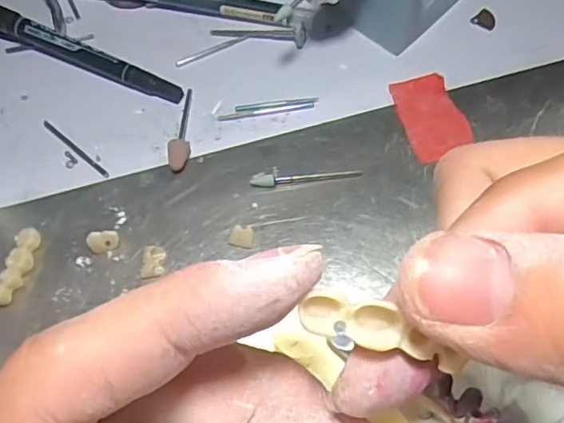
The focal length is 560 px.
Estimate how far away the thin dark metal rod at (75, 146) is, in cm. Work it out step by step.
Edges: (43, 121), (108, 177)
Actual size ≈ 3.8 cm
Apparent size = √((108 − 43)² + (177 − 121)²) = 86 px
Distance from the camera = focal length × actual size / apparent size = 560 × 3.8 / 86 = 24.7 cm
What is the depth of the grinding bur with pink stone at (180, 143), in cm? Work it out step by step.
Edges: (187, 89), (184, 167)
Actual size ≈ 3.5 cm
Apparent size = √((187 − 184)² + (167 − 89)²) = 78 px
Distance from the camera = focal length × actual size / apparent size = 560 × 3.5 / 78 = 25.1 cm
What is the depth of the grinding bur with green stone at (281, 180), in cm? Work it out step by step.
Edges: (251, 179), (360, 175)
Actual size ≈ 4.6 cm
Apparent size = √((360 − 251)² + (179 − 175)²) = 109 px
Distance from the camera = focal length × actual size / apparent size = 560 × 4.6 / 109 = 23.6 cm
